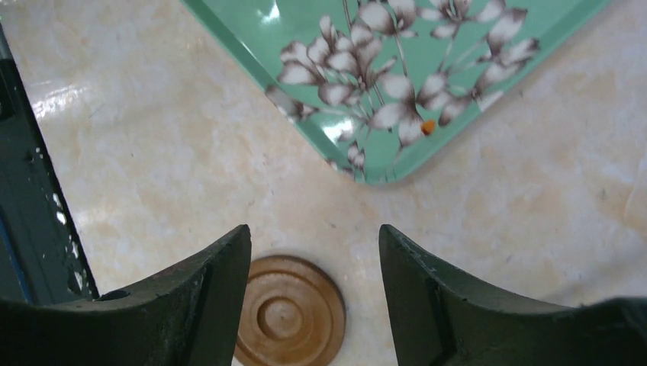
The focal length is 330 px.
Figure out whether the green floral tray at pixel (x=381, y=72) lies left or right of the hand.
right

Depth to the green floral tray, please.
9.9 inches

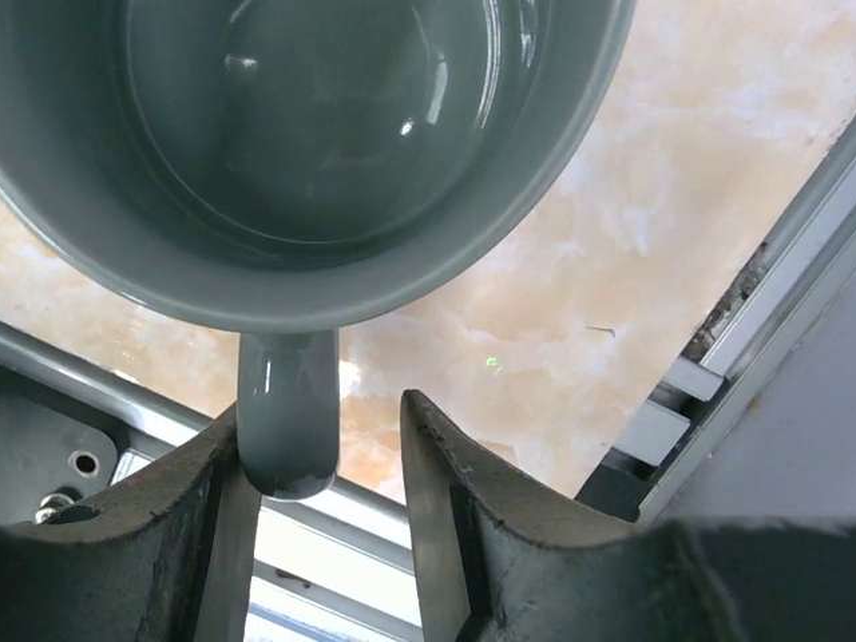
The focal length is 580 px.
Figure out whether the grey-blue cup lies left or right of the hand.
left

Depth to the grey-blue cup, please.
6.3 inches

